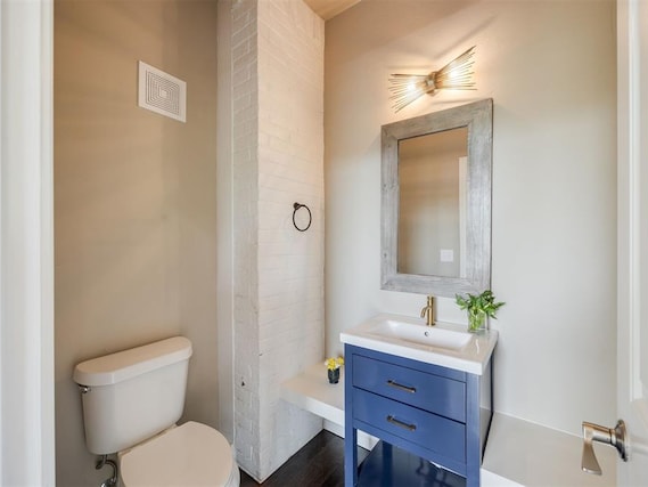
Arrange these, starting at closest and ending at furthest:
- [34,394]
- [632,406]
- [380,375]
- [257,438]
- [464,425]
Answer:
1. [34,394]
2. [632,406]
3. [464,425]
4. [380,375]
5. [257,438]

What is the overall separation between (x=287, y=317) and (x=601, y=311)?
152 centimetres

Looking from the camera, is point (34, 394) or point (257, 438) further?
point (257, 438)

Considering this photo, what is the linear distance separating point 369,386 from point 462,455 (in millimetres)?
432

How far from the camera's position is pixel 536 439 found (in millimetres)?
1265

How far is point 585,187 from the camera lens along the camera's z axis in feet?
4.03

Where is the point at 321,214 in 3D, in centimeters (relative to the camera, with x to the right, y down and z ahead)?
(-1, -20, 206)

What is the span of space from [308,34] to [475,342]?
2.06 m

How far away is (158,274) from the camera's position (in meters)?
1.59

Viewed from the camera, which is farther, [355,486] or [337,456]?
[337,456]

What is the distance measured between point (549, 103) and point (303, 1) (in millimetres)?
1567

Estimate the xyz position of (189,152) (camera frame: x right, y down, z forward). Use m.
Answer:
(-0.76, -0.52, 1.72)

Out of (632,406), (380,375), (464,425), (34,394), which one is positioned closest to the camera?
(34,394)

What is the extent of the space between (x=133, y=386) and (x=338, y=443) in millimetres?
1282

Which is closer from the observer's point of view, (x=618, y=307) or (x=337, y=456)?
(x=618, y=307)

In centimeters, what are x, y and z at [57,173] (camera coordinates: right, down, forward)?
(-110, -29, 127)

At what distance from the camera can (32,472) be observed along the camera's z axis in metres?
0.36

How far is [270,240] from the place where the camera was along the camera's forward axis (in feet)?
5.57

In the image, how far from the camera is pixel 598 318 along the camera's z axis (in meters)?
1.21

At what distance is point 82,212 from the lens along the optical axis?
1331 millimetres

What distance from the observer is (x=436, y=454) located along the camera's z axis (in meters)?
1.18

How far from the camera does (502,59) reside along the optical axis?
1416 millimetres

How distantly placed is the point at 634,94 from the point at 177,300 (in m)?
1.89
